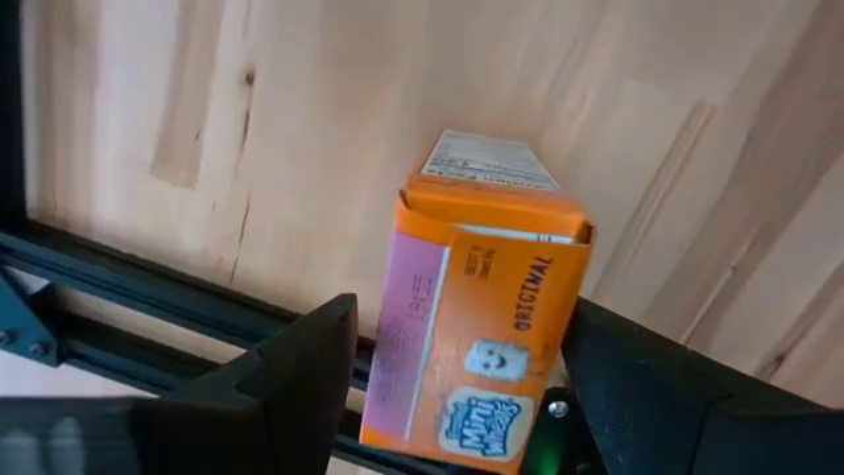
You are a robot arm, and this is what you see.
1. Please find the distance between the orange cereal box located at (482, 356) and the gripper's fingertips. A rough figure will do.
About 0.02 meters.
